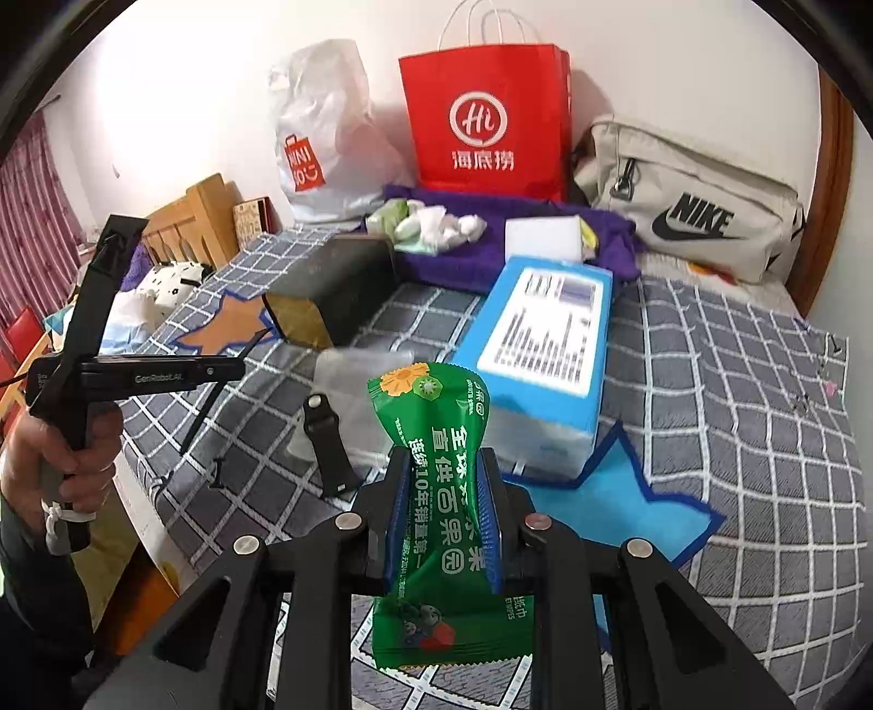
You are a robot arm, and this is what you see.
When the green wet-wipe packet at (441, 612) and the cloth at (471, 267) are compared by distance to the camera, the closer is the green wet-wipe packet.
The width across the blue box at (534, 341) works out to 88 mm.
